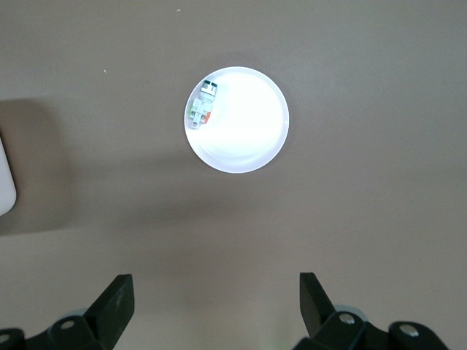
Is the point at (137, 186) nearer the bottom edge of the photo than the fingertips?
no
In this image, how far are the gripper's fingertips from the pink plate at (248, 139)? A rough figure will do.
0.38 metres
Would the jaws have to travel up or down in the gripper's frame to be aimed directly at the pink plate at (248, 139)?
up
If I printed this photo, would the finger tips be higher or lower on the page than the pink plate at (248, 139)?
lower
